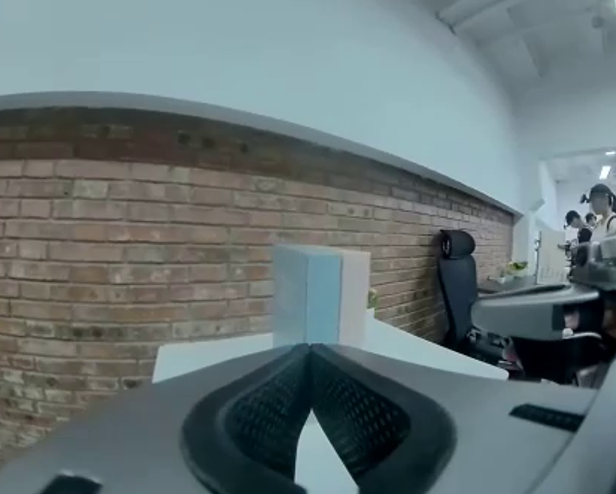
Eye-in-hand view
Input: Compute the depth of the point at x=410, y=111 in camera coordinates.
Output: 34.9 inches
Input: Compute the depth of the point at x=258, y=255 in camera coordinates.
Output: 29.0 inches
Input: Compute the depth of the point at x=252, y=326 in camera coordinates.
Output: 28.9 inches
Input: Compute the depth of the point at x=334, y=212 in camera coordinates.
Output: 34.5 inches
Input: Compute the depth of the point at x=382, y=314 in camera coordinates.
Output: 40.7 inches
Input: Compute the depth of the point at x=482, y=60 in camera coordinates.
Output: 58.8 inches
